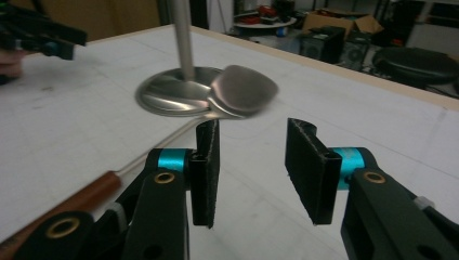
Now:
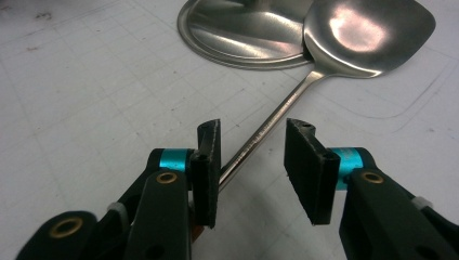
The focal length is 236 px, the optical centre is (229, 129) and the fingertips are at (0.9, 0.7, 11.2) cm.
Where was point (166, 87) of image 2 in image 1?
[120, 126]
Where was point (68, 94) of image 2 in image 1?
[57, 131]
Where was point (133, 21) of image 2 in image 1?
[107, 91]
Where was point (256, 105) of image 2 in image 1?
[173, 135]
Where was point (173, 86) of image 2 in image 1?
[125, 126]
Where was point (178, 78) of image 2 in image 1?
[129, 122]
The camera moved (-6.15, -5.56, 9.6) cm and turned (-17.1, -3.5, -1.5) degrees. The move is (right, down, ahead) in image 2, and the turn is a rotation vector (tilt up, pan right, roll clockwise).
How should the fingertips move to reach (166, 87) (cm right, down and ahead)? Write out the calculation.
Same point in image 1: (120, 126)
Lens distortion: small
Corrected for the turn = (120, 126) rotated by (17.1, 3.5, 1.5) degrees = (133, 51)
Parallax in y = 51 - 87 = -36 px
Pixels from centre = 51 - 129 = -78 px
Depth = (focal length * move down - pixels from centre * move ahead) / parallax = (236 * (-5.56) - (-78) * 9.6) / (-36) = (-1312.16 - (-748.8)) / (-36) = -563.36 / (-36) = 15.6 cm
Right of the camera = (x - centre x) * depth / focal length = (166 - 229) * 15.6 / 236 = -4.2 cm
Down from the camera = (y - centre y) * depth / focal length = (87 - 129) * 15.6 / 236 = -2.8 cm
Offset = (right, down, depth) - fingertips = (-4.2, -2.8, 15.6) - (0.9, 0.7, 11.2) = (-5.1, -3.5, 4.4) cm
Between the fingers? no
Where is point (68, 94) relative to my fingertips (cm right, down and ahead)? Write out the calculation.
Same point in image 1: (57, 131)
Lens distortion: small
Corrected for the turn = (57, 131) rotated by (17.1, 3.5, 1.5) degrees = (72, 56)
Parallax in y = 56 - 94 = -38 px
Pixels from centre = 56 - 129 = -73 px
Depth = (focal length * move down - pixels from centre * move ahead) / parallax = (236 * (-5.56) - (-73) * 9.6) / (-38) = (-1312.16 - (-700.8)) / (-38) = -611.36 / (-38) = 16.1 cm
Right of the camera = (x - centre x) * depth / focal length = (68 - 229) * 16.1 / 236 = -11.0 cm
Down from the camera = (y - centre y) * depth / focal length = (94 - 129) * 16.1 / 236 = -2.4 cm
Offset = (right, down, depth) - fingertips = (-11.0, -2.4, 16.1) - (0.9, 0.7, 11.2) = (-11.9, -3.1, 4.9) cm
Between the fingers? no
